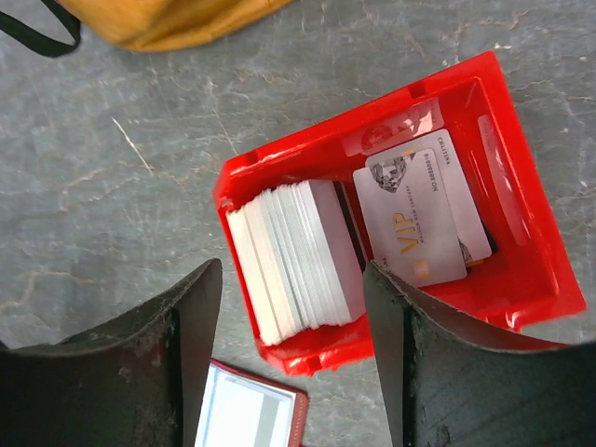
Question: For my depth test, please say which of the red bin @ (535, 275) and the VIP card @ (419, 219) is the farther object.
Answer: the VIP card

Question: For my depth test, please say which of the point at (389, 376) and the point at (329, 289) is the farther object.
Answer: the point at (329, 289)

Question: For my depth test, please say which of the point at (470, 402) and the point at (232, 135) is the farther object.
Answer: the point at (232, 135)

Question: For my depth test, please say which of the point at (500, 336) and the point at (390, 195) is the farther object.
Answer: the point at (390, 195)

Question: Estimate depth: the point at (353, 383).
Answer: 260 mm

